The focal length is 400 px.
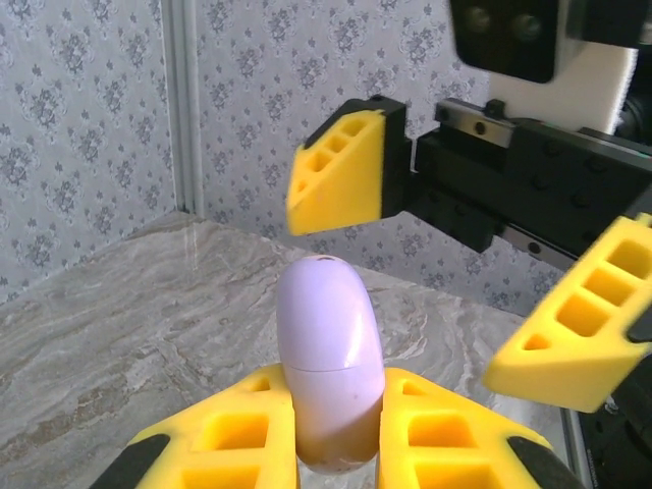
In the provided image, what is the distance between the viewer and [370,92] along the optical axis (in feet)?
2.112

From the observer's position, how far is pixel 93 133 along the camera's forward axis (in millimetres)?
614

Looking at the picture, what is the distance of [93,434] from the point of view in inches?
15.28

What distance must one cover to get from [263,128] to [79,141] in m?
0.296

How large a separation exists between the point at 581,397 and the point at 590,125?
0.103m

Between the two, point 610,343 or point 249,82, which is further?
point 249,82

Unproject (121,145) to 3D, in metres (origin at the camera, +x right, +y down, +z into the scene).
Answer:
(-0.353, -0.169, 0.670)

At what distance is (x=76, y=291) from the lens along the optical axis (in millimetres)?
564

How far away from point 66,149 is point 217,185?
0.296 metres

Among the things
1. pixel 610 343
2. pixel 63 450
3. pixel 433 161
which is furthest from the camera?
pixel 63 450

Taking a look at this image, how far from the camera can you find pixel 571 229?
6.18 inches

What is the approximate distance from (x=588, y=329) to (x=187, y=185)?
32.46 inches

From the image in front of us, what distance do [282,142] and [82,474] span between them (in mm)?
566

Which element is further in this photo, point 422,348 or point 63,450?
point 422,348

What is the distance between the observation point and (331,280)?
0.272 ft

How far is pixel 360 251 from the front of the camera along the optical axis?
77.6 centimetres

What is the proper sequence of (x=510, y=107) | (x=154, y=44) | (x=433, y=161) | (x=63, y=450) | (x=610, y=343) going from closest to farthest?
(x=610, y=343)
(x=510, y=107)
(x=433, y=161)
(x=63, y=450)
(x=154, y=44)

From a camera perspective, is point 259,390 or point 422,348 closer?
point 259,390

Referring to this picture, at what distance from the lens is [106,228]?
2.249ft

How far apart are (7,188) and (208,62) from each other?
0.384 m

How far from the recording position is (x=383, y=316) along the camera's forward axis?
598 mm

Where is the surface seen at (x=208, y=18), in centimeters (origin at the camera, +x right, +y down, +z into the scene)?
(-21.2, -39.0, 68.3)

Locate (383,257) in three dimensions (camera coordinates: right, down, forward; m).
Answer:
(0.100, 0.023, 0.766)
